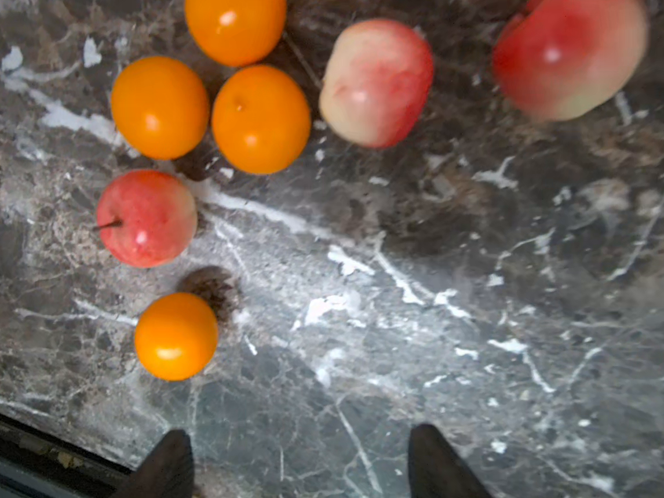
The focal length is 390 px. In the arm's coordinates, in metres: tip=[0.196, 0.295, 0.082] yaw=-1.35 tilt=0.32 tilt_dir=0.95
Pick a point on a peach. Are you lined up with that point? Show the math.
Peach: at (378, 77)
Where the gripper would land: (341, 316)
Gap right in the image ≈ 0.014 m
Gap up in the image ≈ 0.084 m
Image right, in the arm's axes = (cos(yaw), sin(yaw)) = (cos(-1.35), sin(-1.35)) = (0.219, -0.976)
Image up, in the arm's axes = (-sin(yaw), cos(yaw)) = (0.976, 0.219)
Move = gap right × image right + gap up × image up = 0.014 × (0.219, -0.976) + 0.084 × (0.976, 0.219) = (0.085, 0.005) m
Goal = tip + move = (0.196, 0.295) + (0.085, 0.005) = (0.281, 0.300) m
Length of the move = √(0.085² + 0.005²) = 0.085 m
Lined up (within 0.02 m)? 0.085 ≥ 0.02, so no
